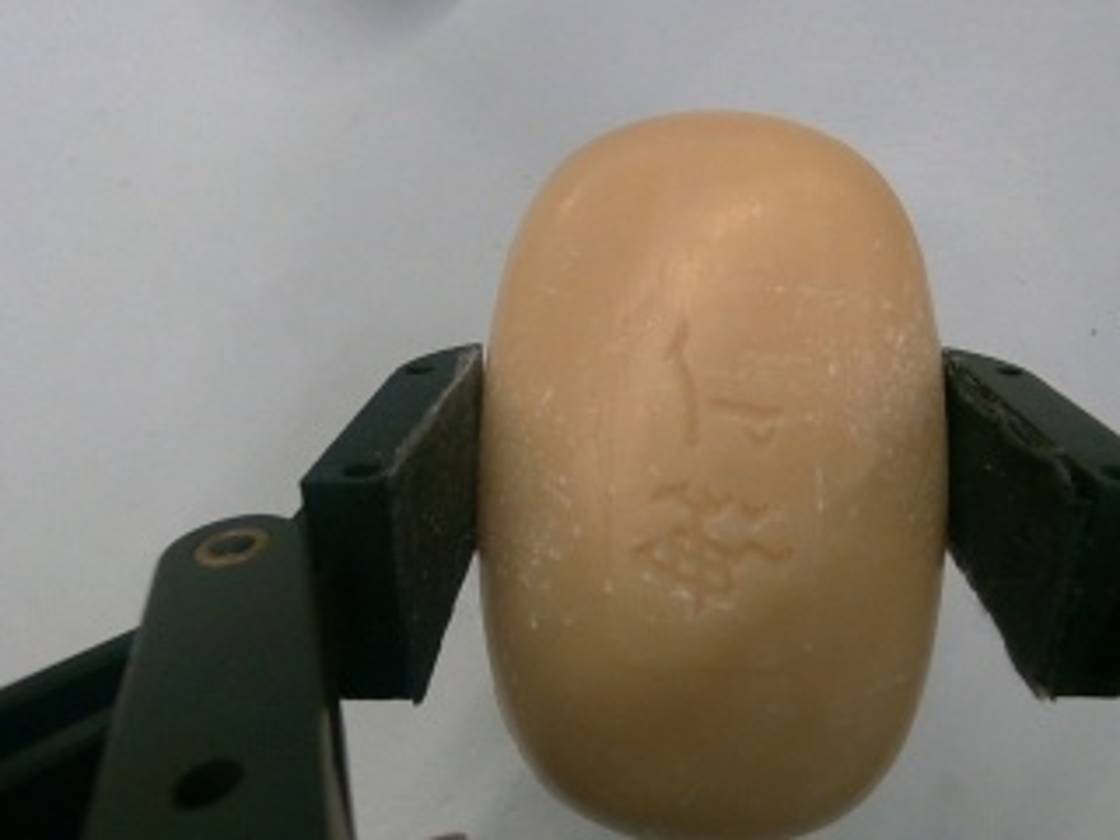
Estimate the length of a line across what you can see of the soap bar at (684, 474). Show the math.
Actual size ≈ 5.4 cm
Endpoints: (481, 474), (943, 474)
Size in pixels = 943 - 481 = 462 px
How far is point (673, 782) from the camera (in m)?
0.081
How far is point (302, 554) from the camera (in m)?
0.070
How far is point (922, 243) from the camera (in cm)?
18.6
